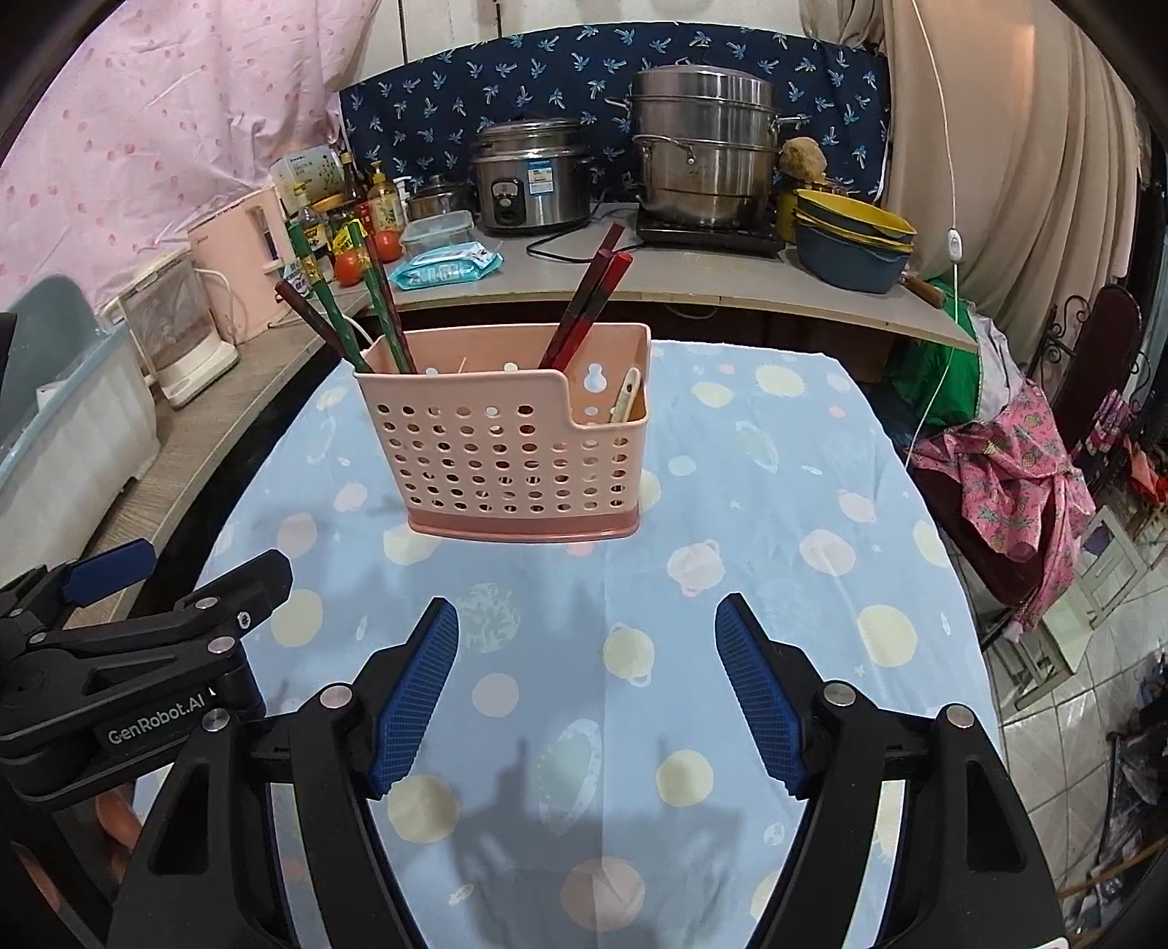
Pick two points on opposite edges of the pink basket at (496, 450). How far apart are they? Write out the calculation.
Real size ≈ 15.9 cm
Opposite edges: (502, 325), (504, 541)
Size in the image = √((504 - 502)² + (541 - 325)²) = 216 px
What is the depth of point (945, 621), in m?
0.267
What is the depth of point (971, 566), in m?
0.652
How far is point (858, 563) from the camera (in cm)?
31.1
